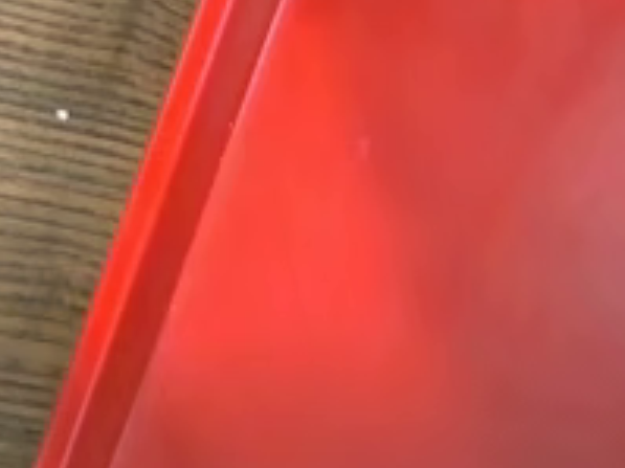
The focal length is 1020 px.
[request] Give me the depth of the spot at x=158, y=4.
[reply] The spot at x=158, y=4 lies at roughly 163 millimeters from the camera.
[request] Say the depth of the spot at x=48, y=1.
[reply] The image puts the spot at x=48, y=1 at a depth of 158 millimeters.
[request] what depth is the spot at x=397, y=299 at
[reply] The camera sees the spot at x=397, y=299 at a depth of 188 millimeters.
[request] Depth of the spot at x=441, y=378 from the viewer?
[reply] The spot at x=441, y=378 lies at roughly 195 millimeters from the camera.
